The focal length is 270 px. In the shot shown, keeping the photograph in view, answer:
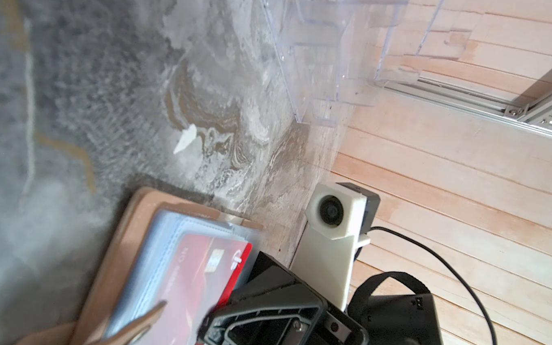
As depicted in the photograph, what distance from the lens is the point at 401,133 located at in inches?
30.00

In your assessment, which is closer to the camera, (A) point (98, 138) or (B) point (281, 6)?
(A) point (98, 138)

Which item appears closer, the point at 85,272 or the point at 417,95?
the point at 85,272

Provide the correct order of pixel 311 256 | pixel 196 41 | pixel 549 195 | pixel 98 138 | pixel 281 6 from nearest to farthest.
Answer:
pixel 98 138
pixel 196 41
pixel 281 6
pixel 311 256
pixel 549 195

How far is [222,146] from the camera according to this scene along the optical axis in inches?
4.92

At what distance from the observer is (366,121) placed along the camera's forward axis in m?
0.78

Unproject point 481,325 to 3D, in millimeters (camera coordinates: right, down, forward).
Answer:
(499, 351, 659)

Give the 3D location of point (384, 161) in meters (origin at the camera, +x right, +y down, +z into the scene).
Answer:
(0.291, -0.024, 0.759)

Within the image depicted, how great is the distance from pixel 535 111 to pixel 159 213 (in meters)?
0.83

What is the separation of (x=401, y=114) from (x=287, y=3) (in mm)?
713

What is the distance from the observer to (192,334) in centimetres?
12.7

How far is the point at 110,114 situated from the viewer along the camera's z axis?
0.218ft

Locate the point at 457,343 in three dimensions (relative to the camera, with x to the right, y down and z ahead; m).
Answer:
(0.447, 0.397, 0.660)

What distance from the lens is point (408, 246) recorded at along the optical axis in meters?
0.72

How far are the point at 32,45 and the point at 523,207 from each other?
35.61 inches

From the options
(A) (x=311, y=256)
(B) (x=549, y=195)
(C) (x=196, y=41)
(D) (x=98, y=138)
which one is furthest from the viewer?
(B) (x=549, y=195)

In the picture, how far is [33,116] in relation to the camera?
5.1 centimetres

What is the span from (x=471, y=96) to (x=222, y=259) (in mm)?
797

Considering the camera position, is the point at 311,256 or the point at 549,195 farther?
the point at 549,195

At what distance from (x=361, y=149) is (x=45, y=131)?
2.539ft

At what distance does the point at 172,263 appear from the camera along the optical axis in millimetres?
96

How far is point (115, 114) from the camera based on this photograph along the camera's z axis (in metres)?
0.07

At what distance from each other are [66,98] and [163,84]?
0.03 m
